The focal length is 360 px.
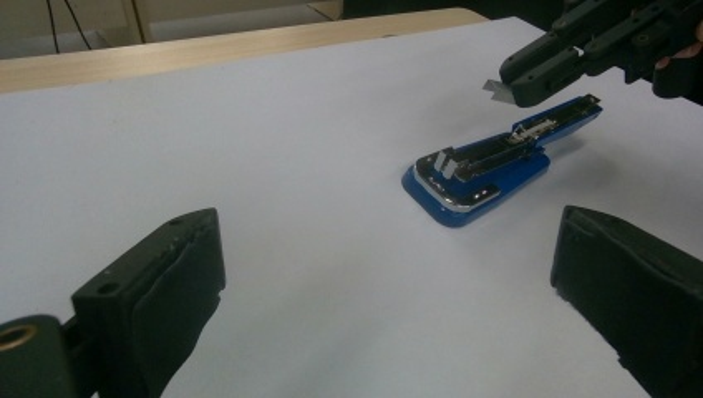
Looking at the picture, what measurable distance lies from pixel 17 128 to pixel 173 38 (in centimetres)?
131.3

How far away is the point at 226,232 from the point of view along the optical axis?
0.212m

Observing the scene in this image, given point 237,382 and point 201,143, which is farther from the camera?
point 201,143

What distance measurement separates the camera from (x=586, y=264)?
80 millimetres

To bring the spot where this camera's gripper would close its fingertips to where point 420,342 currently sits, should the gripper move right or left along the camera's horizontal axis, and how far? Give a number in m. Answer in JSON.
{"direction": "right", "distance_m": 0.026}

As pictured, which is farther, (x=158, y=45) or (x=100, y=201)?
(x=158, y=45)

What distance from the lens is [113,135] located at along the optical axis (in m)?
0.252

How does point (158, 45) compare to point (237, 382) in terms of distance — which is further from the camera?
point (158, 45)

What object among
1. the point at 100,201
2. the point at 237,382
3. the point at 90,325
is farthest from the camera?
the point at 100,201

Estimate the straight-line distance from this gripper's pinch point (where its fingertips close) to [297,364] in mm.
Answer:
95

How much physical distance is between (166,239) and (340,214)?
0.539ft

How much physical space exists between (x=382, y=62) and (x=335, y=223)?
0.240 m

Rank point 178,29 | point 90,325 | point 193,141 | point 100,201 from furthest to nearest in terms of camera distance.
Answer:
point 178,29
point 193,141
point 100,201
point 90,325

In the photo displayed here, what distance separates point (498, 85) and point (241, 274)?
199mm

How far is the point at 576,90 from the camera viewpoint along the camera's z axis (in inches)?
17.20

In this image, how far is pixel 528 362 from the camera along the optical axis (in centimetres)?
18.7

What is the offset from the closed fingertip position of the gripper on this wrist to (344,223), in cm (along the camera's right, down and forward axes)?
(-1.5, 0.8, 11.8)

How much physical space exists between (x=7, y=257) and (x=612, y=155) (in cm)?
46.3

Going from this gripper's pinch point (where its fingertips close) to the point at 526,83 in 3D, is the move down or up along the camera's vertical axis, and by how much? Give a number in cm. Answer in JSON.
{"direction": "up", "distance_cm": 7.9}

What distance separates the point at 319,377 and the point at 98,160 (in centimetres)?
19.7

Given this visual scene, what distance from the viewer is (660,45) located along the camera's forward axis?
201 millimetres

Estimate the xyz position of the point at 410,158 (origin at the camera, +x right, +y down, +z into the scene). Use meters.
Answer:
(0.047, -0.033, 0.289)

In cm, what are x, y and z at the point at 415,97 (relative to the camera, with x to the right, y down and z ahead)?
(6.3, -10.2, 35.9)

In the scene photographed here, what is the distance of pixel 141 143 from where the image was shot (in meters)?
0.250

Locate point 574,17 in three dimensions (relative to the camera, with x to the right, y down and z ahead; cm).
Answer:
(14.1, -11.5, 22.6)

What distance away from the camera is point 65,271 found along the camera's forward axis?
180 millimetres

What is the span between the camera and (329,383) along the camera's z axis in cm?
16.4
